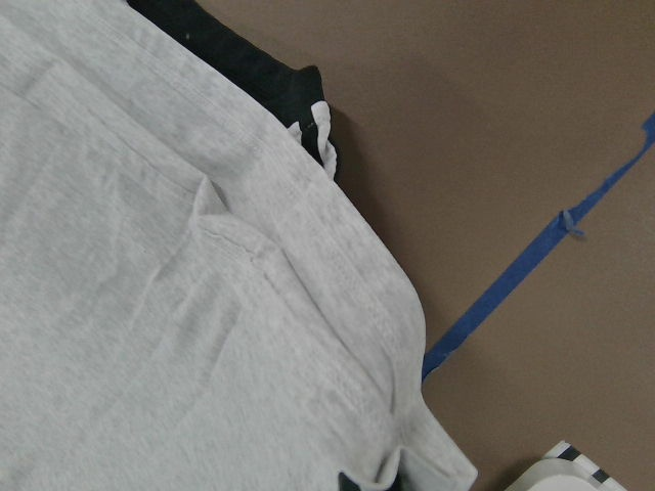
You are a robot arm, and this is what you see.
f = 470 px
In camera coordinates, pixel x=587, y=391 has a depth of 25 cm.
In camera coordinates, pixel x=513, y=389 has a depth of 25 cm.
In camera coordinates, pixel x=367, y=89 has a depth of 24 cm.
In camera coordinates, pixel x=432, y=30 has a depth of 23 cm.
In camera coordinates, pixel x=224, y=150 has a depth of 26 cm.
